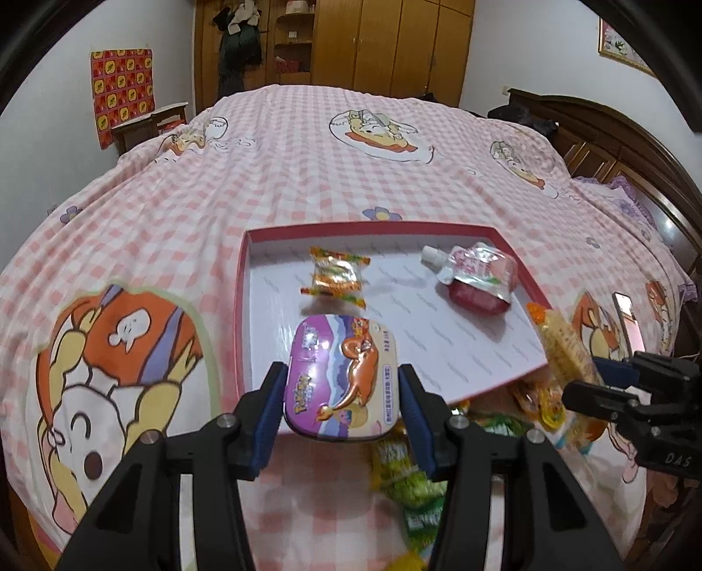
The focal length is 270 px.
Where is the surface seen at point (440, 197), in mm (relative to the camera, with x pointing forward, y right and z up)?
(407, 169, 174)

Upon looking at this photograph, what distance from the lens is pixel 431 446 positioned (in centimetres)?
7.1

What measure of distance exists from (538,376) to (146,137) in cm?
231.0

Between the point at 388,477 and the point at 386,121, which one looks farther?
the point at 386,121

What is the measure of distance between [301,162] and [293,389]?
1.395 feet

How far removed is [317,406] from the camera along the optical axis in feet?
0.320

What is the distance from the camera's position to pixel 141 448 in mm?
60

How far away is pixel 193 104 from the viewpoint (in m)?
2.267

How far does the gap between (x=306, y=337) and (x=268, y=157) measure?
1.394ft

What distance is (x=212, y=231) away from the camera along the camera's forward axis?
24.1cm

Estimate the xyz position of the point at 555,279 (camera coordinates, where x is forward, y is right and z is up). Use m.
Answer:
(0.285, 0.300, 0.030)

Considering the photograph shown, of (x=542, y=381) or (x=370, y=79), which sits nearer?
(x=542, y=381)

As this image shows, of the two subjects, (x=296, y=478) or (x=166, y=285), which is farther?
(x=166, y=285)

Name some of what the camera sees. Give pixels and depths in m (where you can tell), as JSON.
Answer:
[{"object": "pink spouted pouch", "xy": [476, 277], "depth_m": 0.217}, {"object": "shallow red box", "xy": [239, 308], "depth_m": 0.183}, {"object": "small orange wrapped snack", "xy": [335, 275], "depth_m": 0.211}, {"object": "dark wooden headboard", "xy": [613, 140]}, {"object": "pink checked bedspread", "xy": [306, 175], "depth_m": 0.388}, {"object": "purple tin", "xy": [341, 372], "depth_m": 0.108}]

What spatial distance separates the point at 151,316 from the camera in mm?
186

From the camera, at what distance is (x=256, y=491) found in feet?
0.422

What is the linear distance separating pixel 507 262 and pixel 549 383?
0.124 meters

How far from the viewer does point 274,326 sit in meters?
0.202
